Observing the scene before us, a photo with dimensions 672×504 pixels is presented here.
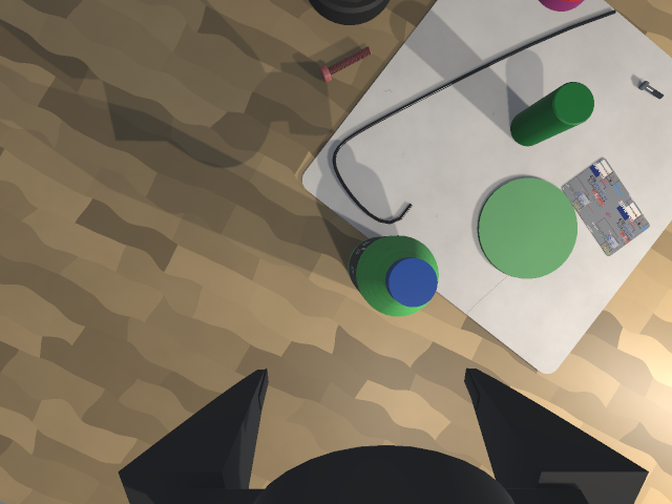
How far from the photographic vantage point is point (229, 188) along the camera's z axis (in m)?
0.366

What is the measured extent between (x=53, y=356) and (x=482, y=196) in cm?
44.8

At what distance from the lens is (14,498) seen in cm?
36.6

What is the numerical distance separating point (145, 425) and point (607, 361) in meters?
0.471

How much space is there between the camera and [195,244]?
367 millimetres

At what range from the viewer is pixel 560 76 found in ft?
1.227

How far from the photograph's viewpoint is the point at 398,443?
38.0 cm

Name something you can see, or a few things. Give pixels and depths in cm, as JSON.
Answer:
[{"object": "coaster", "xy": [527, 228], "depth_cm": 37.3}, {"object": "card", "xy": [606, 207], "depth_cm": 37.9}, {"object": "bolt", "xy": [342, 64], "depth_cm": 35.7}, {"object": "cylinder", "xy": [553, 113], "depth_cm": 30.6}, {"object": "bottle", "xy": [400, 277], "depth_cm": 22.8}]

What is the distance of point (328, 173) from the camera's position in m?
0.367

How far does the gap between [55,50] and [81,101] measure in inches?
2.07

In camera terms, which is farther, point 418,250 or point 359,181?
point 359,181

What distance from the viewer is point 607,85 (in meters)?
0.376

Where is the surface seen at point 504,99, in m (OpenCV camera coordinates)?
(0.167, -0.151, 0.372)

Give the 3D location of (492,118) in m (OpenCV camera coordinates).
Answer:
(0.156, -0.133, 0.372)

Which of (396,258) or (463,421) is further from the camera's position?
(463,421)

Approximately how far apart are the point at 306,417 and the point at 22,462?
0.278 meters

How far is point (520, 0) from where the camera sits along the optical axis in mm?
370
